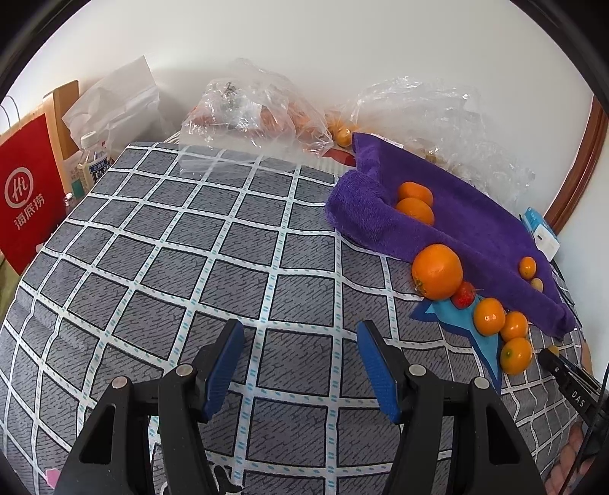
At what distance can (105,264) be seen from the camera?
4.70 inches

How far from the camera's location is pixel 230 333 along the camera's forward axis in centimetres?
9.9

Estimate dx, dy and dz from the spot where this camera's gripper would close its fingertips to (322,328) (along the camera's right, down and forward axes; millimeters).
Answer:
(13, 1, -3)

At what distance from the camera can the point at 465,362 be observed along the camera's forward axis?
0.428 ft

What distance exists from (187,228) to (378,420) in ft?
0.577

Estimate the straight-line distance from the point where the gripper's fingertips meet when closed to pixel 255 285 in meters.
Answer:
0.037

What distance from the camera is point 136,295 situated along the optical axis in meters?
0.115

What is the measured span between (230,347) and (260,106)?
0.283 m

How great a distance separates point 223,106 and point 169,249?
0.669ft

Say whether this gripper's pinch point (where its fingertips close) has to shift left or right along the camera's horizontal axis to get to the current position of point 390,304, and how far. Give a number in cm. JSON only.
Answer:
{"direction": "right", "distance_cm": 6.2}

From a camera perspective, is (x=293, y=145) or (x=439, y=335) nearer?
(x=439, y=335)

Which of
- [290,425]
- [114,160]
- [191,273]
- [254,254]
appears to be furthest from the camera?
[114,160]

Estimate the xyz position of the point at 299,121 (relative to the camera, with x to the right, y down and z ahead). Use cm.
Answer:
(-0.1, -17.8, 25.3)

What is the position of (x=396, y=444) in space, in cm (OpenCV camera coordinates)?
(5.1, 9.6, 8.9)

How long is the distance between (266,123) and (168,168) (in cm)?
12.6

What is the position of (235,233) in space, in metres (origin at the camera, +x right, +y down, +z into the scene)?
(-0.047, -0.023, 0.166)

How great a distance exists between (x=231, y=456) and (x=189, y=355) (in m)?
0.055

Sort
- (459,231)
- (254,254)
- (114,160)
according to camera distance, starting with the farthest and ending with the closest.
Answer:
(114,160) > (459,231) > (254,254)

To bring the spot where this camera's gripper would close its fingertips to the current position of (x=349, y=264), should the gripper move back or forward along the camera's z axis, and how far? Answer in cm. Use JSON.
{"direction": "forward", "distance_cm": 3.8}

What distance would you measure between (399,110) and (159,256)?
42.0 cm

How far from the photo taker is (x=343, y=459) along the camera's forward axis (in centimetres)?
8.3

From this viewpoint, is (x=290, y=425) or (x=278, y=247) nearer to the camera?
(x=290, y=425)

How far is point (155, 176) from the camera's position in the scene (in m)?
0.187

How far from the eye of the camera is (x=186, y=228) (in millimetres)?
158

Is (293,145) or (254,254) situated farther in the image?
(293,145)

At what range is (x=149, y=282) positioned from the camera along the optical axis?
12.4cm

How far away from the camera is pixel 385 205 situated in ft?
0.535
